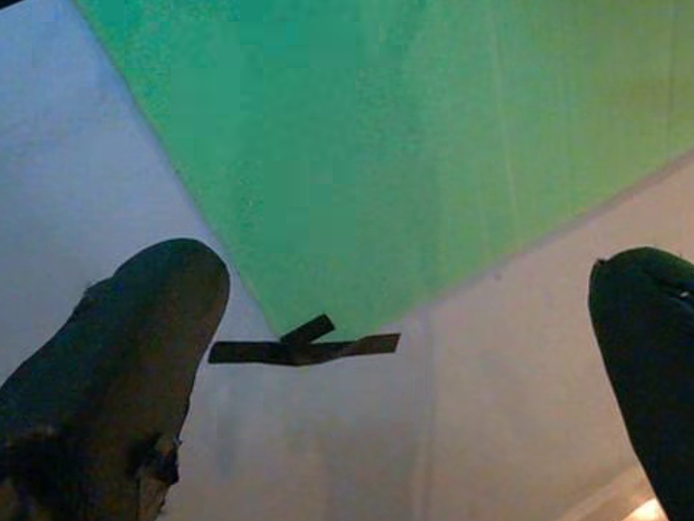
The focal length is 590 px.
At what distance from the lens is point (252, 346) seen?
0.330 meters

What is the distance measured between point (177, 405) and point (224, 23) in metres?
0.185

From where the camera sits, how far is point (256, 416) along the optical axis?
0.367 m

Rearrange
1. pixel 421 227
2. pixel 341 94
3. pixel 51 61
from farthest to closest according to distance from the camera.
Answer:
pixel 421 227 > pixel 341 94 > pixel 51 61

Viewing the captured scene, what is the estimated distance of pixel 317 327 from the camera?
352 mm

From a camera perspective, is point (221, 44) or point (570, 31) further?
point (570, 31)

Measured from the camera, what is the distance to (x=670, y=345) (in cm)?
7.8

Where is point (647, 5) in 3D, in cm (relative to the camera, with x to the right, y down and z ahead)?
(16.2, -13.8, 30.7)

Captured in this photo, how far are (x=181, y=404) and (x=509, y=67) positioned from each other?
0.262 m

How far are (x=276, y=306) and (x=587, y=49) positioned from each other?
0.716ft

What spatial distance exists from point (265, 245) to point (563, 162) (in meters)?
0.185

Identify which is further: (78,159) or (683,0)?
(683,0)

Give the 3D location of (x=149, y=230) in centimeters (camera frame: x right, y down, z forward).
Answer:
(-9.0, -1.4, 27.1)

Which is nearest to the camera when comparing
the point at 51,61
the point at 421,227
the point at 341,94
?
the point at 51,61

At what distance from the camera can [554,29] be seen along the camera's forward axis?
28.9 centimetres

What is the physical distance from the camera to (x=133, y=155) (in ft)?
0.805

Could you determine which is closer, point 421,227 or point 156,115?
point 156,115

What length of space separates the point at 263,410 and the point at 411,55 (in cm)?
22.6

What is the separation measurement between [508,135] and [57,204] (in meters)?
0.226

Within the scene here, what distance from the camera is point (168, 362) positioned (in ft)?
0.257

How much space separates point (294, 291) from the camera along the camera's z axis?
1.073 feet

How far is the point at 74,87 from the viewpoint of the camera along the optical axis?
0.721 feet

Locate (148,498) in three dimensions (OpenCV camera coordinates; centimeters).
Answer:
(-2.4, 2.8, 7.2)
